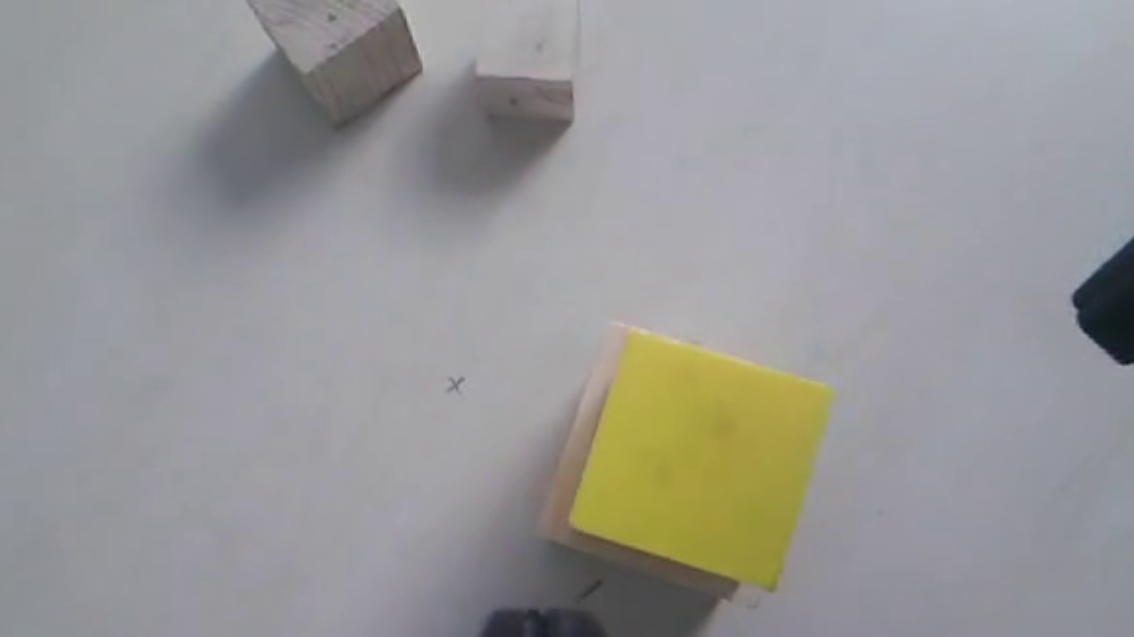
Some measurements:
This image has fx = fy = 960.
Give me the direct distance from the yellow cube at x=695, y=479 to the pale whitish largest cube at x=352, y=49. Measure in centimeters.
24.1 centimeters.

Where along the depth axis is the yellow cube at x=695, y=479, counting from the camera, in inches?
10.5 inches.

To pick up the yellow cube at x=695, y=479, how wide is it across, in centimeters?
5.9 centimeters.

